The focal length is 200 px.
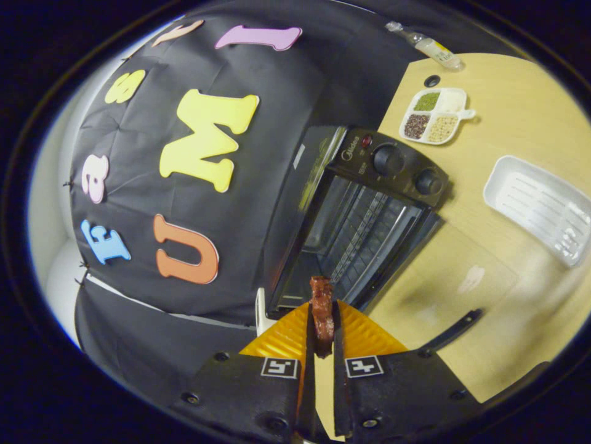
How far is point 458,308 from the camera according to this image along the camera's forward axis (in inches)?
6.58

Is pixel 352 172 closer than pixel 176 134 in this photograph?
Yes

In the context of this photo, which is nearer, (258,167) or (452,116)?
(452,116)

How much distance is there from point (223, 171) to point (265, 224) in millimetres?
253

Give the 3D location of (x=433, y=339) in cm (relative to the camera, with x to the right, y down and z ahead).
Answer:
(18.5, 19.2, 17.7)

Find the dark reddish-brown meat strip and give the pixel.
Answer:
(322,302)

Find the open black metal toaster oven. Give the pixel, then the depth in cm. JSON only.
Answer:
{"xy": [356, 216], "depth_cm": 40.3}

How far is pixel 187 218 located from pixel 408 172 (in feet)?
2.28

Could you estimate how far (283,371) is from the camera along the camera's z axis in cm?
5.6

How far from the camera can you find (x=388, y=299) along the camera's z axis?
306mm

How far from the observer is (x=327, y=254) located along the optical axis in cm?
46.6

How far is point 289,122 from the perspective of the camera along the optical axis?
54.2 cm

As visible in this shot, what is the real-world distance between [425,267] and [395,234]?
0.08m

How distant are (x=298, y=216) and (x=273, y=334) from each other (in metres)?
0.17

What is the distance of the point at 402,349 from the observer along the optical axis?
0.216 ft

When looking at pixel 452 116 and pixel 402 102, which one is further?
pixel 402 102

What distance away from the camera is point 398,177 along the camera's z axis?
0.20 metres

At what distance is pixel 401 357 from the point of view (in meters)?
0.06

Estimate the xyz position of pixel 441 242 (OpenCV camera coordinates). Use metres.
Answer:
(0.218, 0.036, 0.238)
